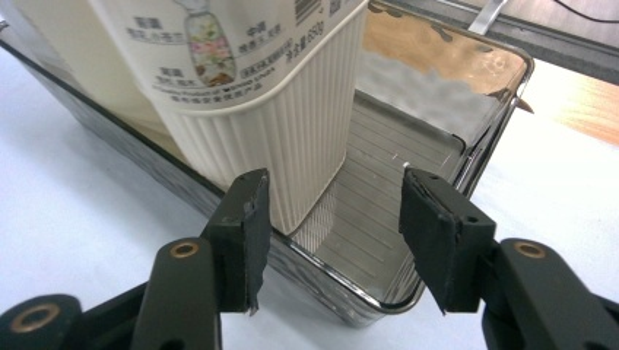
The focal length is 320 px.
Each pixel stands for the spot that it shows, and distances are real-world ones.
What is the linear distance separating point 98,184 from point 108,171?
11mm

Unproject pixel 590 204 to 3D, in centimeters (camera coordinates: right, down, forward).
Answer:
(17.9, 1.9, 20.1)

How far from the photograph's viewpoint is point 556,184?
0.208m

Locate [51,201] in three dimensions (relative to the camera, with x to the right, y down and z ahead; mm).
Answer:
(-171, 18, 209)

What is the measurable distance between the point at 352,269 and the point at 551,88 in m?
0.249

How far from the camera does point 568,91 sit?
27.5 centimetres

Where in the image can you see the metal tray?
(467, 156)

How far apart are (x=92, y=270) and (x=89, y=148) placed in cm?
9.5

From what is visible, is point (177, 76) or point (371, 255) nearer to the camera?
point (177, 76)

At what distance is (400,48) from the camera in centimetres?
20.4

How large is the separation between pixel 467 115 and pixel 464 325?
128 mm

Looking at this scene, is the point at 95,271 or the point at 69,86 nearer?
the point at 69,86

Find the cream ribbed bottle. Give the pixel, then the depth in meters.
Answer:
(248, 110), 0.092 meters

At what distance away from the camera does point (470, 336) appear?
165mm

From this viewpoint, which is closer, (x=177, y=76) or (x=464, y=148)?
(x=177, y=76)

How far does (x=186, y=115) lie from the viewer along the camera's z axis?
0.092m

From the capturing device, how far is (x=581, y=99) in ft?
0.886

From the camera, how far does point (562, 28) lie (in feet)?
4.106

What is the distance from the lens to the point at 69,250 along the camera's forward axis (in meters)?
0.192
